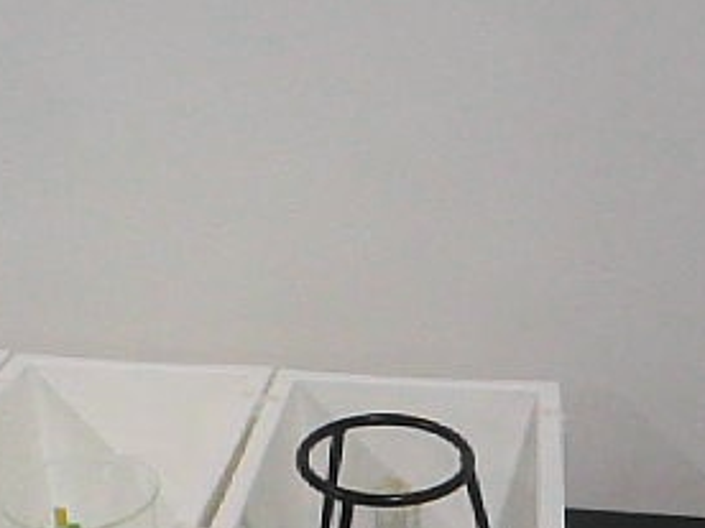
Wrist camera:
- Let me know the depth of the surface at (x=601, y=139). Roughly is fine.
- 0.69 meters
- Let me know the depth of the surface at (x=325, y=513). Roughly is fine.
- 0.55 meters
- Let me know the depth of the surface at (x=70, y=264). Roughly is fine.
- 0.77 meters
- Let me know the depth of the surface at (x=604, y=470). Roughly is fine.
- 0.76 meters
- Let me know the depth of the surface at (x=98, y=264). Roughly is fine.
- 0.76 meters
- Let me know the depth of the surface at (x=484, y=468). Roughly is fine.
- 0.68 meters
